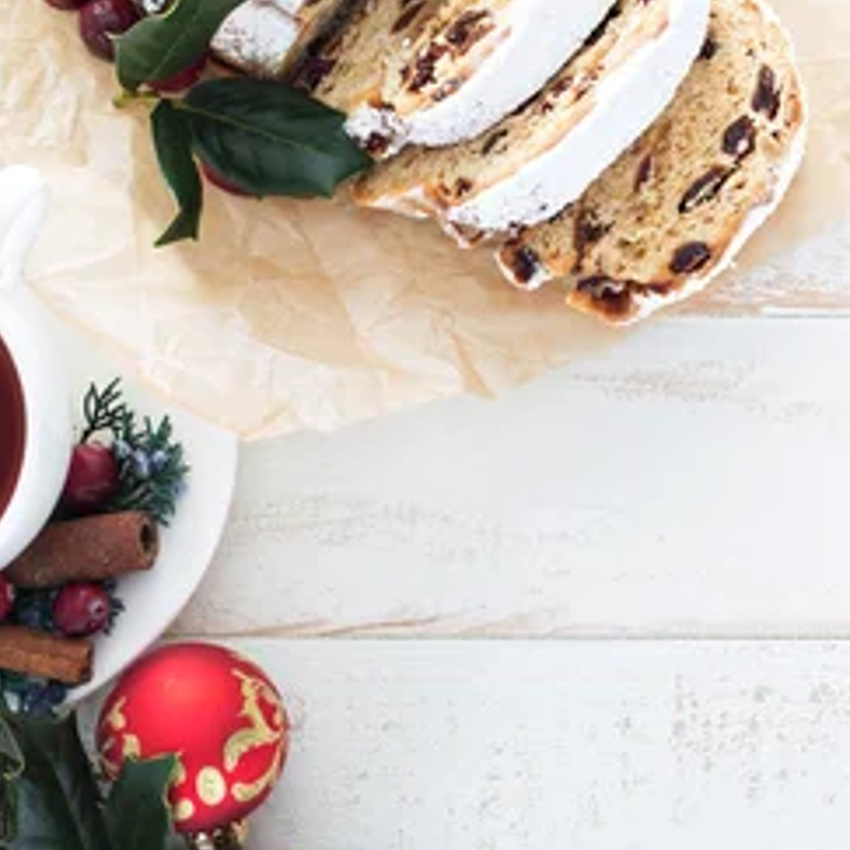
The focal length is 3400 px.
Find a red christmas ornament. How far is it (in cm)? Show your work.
Pixel: (201, 729)
Edges: (131, 669), (271, 792)
Apparent span = √((271 − 131)² + (792 − 669)²) = 186 px
Real span ≈ 5.5 cm
Depth = focal length × real span / apparent span = 3400 × 5.5 / 186 = 100.5 cm
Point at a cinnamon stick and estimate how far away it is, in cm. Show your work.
Pixel: (89, 550)
Edges: (5, 571), (159, 533)
Apparent span = √((159 − 5)² + (571 − 533)²) = 159 px
Real span ≈ 4.6 cm
Depth = focal length × real span / apparent span = 3400 × 4.6 / 159 = 98.4 cm
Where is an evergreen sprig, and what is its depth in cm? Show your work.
Pixel: (138, 456)
Edges: (103, 386), (173, 515)
Apparent span = √((173 − 103)² + (515 − 386)²) = 147 px
Real span ≈ 4.4 cm
Depth = focal length × real span / apparent span = 3400 × 4.4 / 147 = 101.8 cm
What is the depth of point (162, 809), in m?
0.99
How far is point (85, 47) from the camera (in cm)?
99.0
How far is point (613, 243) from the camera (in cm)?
99.1
